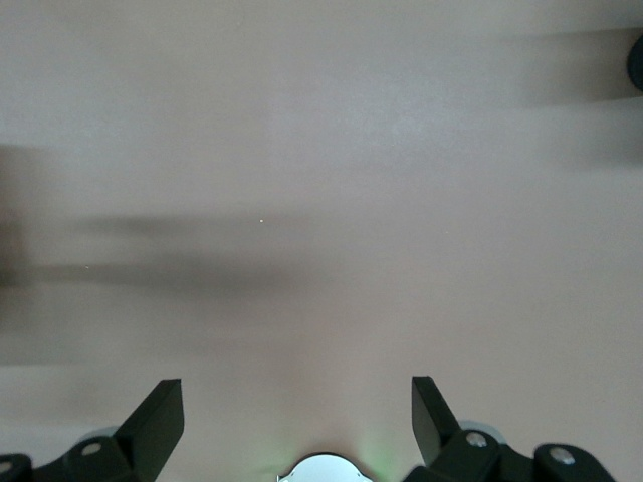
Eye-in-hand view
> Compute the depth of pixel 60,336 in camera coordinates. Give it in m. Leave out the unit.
0.703
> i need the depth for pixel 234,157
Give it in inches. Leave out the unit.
24.5
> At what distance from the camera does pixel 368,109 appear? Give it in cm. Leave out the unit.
60.0
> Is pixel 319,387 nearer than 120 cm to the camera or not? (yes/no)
Yes
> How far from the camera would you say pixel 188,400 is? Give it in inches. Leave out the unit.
28.5
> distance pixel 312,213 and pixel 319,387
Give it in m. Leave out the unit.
0.320
